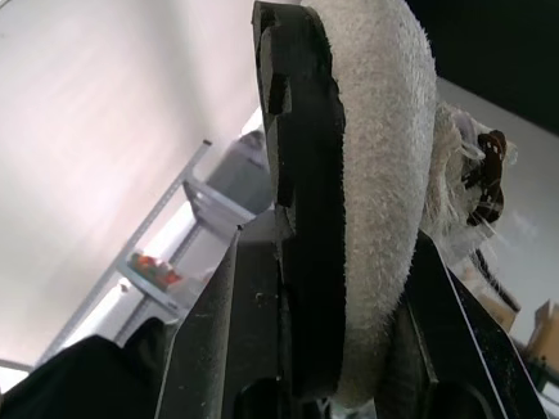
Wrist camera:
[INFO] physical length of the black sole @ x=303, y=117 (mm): 63
